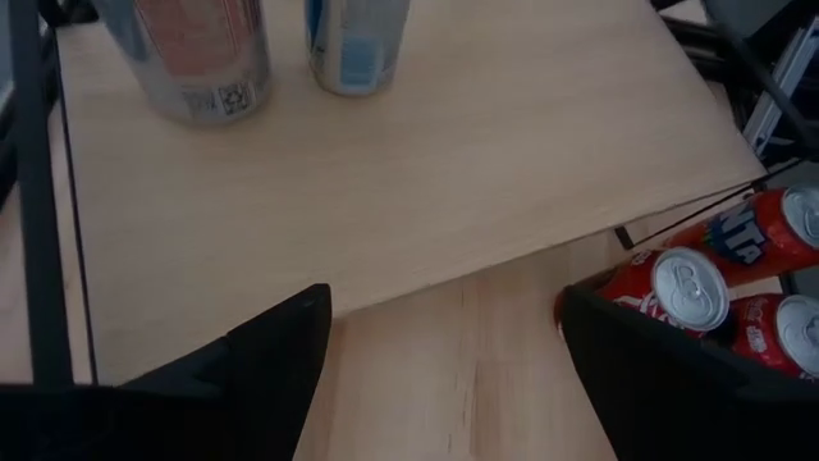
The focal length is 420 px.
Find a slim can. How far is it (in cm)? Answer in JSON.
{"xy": [353, 26], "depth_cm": 19.7}
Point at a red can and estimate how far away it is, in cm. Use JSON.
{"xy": [777, 318], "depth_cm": 27.0}
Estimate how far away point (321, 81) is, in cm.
23.4
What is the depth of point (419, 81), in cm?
25.3
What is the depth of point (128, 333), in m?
0.173
